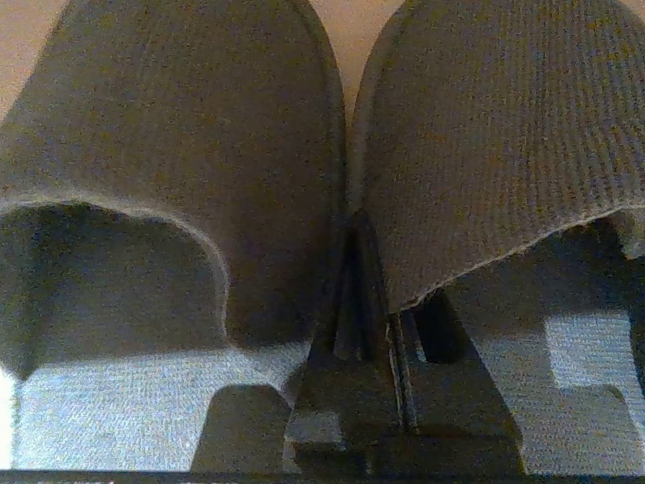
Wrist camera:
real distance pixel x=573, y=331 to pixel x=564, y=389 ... 2.0cm
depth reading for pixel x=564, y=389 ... 13.6cm
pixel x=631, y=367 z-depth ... 13.8cm
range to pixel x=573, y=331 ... 14.2cm
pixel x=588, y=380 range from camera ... 13.7cm
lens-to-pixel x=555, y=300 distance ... 14.1cm
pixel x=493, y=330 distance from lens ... 14.2cm
